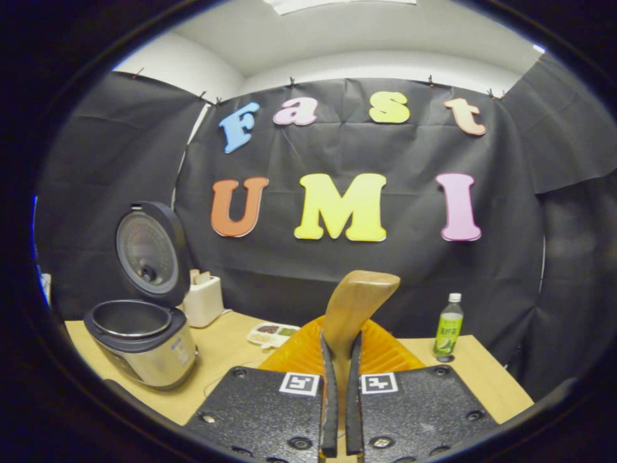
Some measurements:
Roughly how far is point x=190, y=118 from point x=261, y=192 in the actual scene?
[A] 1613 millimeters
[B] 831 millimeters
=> [B]
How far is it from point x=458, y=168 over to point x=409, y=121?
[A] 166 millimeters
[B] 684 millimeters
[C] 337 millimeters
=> [C]
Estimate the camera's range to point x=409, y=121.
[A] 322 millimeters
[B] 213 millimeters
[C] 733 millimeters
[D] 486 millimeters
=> [C]
